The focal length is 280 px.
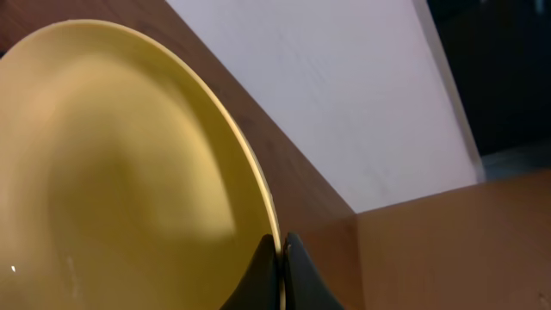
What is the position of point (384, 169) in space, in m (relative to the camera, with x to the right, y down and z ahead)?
(0.310, 0.043, 0.775)

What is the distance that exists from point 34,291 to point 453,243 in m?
0.86

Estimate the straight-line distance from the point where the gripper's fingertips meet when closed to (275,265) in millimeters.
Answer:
22

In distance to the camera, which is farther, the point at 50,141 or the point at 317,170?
the point at 317,170

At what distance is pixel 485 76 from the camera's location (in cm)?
56.4

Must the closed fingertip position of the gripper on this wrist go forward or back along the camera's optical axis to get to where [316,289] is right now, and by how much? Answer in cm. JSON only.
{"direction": "back", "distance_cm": 3.5}

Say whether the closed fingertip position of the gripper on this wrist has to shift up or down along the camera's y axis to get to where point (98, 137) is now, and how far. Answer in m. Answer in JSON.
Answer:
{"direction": "up", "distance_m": 0.042}

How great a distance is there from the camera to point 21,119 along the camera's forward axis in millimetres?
125

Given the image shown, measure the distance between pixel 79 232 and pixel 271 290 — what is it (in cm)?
11.3

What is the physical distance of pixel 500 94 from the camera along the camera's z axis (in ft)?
1.93

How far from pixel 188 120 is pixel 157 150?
0.02 metres

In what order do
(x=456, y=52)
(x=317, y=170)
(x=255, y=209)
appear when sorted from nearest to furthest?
(x=255, y=209) < (x=456, y=52) < (x=317, y=170)

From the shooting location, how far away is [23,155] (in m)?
0.13

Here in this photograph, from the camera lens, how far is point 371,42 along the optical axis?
526mm

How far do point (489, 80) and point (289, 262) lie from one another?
0.69m

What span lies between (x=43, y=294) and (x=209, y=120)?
11.8cm

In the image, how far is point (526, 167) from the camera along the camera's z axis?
28.57 inches

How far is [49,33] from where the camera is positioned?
4.26 inches

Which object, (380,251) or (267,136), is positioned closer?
(267,136)

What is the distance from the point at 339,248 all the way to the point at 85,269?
2.246ft

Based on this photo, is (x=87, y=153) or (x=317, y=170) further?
(x=317, y=170)

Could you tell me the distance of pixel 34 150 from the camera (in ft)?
0.42

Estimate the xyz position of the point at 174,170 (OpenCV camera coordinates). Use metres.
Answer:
(-0.040, 0.007, 0.113)

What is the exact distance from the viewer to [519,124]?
25.17 inches

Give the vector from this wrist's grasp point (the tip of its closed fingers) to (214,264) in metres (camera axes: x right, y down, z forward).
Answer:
(-0.023, 0.010, 0.017)

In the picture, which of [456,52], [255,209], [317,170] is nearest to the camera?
[255,209]

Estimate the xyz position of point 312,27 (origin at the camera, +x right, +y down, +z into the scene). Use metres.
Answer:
(0.072, -0.233, 0.511)
